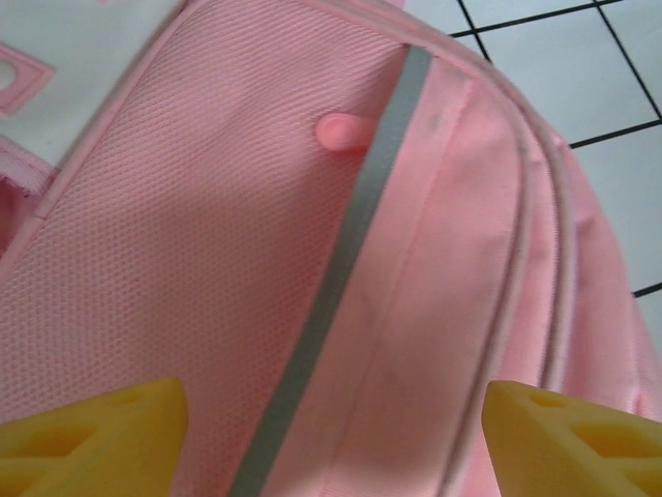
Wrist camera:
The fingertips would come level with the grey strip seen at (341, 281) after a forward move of 3 cm.
